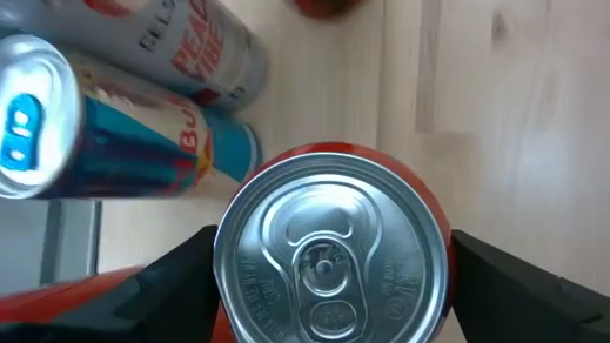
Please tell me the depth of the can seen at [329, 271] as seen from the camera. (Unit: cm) 8.7 cm.
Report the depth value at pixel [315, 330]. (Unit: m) 0.087 m.
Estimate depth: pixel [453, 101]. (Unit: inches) 9.8 in.
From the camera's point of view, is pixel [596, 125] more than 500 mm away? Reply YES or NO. NO.
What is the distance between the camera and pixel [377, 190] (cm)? 8.8 cm.
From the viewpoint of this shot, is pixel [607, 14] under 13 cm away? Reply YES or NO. NO.
